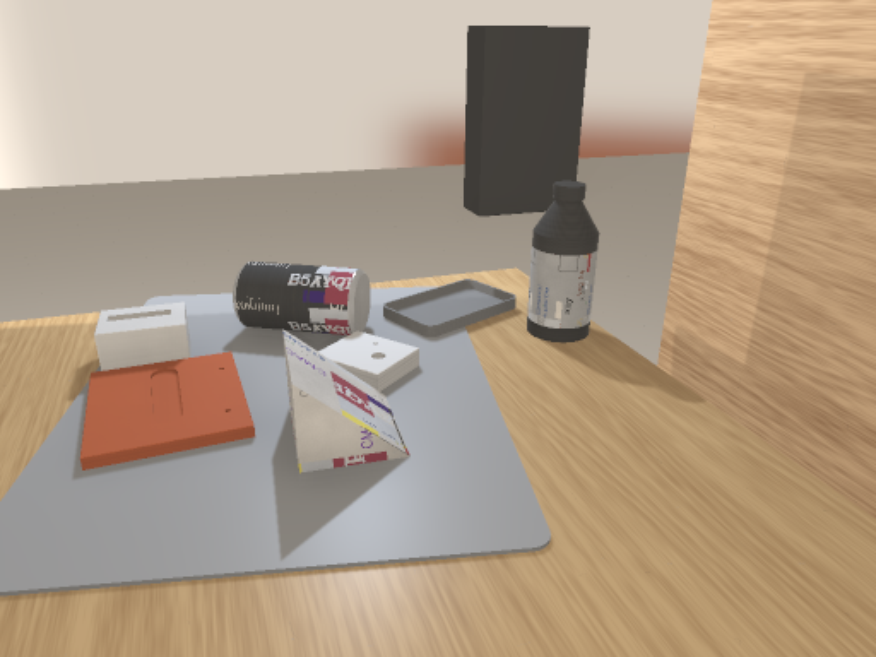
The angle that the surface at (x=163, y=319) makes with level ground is 1 degree.
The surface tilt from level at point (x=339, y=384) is 41 degrees.
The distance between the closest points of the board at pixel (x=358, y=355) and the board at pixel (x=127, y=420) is 64 millimeters.
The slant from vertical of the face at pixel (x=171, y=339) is 0 degrees.
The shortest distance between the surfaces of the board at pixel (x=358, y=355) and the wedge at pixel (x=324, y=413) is 6 millimeters.
